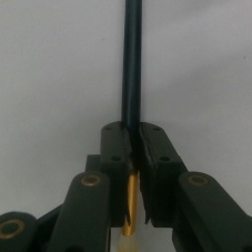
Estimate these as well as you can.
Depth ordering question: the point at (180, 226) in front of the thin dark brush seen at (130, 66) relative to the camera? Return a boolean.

True

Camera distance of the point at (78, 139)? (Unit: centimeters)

10.6 centimeters

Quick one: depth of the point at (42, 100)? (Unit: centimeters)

10.2 centimeters

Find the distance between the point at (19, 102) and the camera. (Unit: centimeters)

10.1 centimeters

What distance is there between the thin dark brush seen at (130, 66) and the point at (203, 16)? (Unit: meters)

0.038 meters

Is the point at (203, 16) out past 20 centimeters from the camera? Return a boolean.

False

